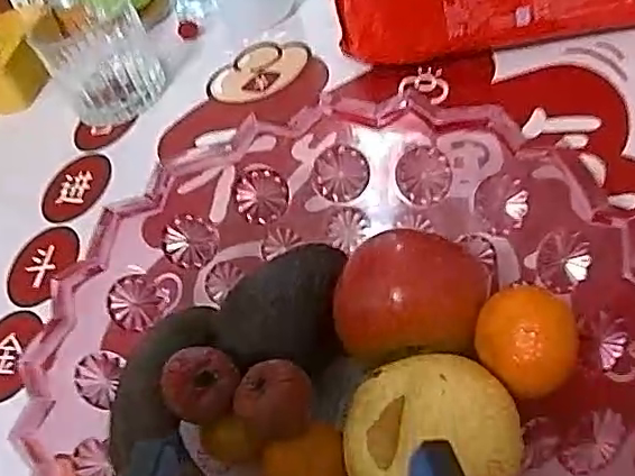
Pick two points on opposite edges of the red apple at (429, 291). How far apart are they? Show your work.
Real span: about 6.6 cm
Edge pixels: (333, 304), (489, 284)
Span in the image = sqrt((489 - 333)^2 + (304 - 284)^2) = 157 px
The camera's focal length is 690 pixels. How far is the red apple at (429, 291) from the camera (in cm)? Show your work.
Distance from the camera = focal length * real span / span in the image = 690 * 6.6 / 157 = 29.0 cm
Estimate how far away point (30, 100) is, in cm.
55.2
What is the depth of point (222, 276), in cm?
34.9
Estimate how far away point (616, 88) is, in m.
0.391
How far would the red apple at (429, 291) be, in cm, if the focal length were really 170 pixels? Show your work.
Distance from the camera = focal length * real span / span in the image = 170 * 6.6 / 157 = 7.1 cm
